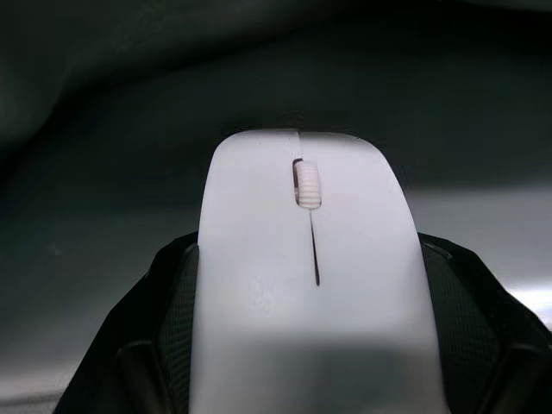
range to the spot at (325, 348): 2.6 in.
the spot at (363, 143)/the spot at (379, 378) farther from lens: The spot at (363, 143).
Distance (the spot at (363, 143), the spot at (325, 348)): 2.4 in.
